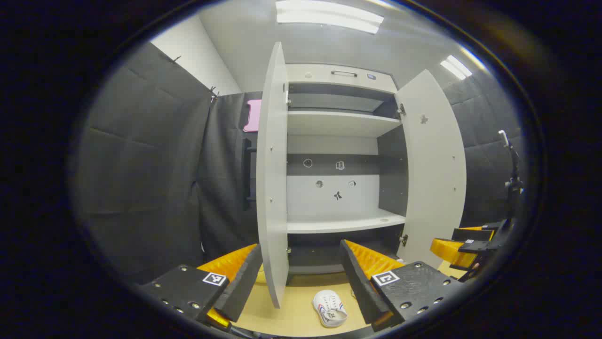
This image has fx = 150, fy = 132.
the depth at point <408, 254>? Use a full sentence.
From the lens, point <408, 254> is about 0.391 meters away.
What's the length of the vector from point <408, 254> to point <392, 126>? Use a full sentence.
distance from point <408, 254> to point <392, 126> is roughly 0.650 meters
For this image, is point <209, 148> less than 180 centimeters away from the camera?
yes
